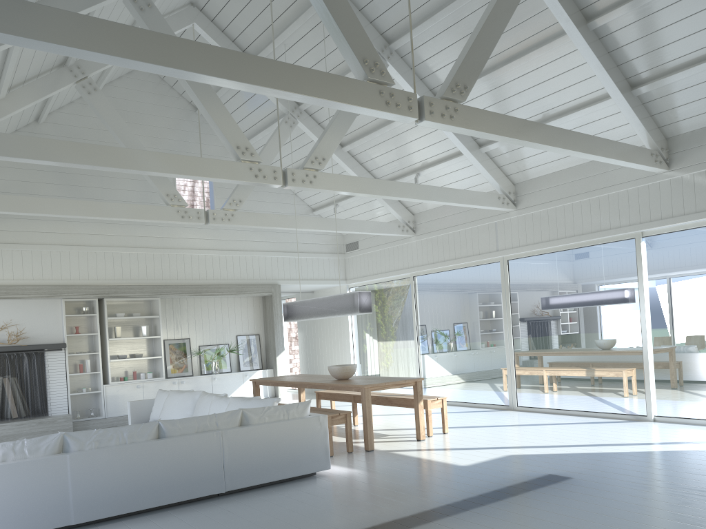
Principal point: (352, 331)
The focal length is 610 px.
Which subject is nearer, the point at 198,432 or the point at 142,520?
the point at 142,520

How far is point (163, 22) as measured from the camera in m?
6.17

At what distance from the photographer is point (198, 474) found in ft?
16.7

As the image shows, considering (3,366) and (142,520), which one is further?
(3,366)

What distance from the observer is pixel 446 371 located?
35.1 ft

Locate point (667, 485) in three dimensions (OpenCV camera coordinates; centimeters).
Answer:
(247, 121, 478)

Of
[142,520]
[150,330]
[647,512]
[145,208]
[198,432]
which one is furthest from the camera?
[150,330]

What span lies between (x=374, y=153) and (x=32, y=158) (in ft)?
19.1

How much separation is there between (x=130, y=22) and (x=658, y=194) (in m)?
7.09

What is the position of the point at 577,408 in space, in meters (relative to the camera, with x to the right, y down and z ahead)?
(3.17, 1.10, 8.59)

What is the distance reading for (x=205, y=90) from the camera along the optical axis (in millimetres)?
6404

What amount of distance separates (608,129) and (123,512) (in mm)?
6985

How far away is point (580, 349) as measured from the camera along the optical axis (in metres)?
8.51

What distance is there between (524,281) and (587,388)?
1.85m

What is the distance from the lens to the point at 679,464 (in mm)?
5412

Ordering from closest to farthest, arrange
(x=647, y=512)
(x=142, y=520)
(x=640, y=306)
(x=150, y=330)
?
(x=647, y=512) → (x=142, y=520) → (x=640, y=306) → (x=150, y=330)

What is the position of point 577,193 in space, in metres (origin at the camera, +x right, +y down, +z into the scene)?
(3.10, -1.91, 8.39)

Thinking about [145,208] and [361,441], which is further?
[145,208]

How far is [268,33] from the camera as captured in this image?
28.6ft

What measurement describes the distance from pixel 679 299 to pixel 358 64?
199 inches

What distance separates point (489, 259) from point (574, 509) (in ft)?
19.6

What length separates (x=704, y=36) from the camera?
6.12 meters

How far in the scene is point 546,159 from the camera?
8526 mm
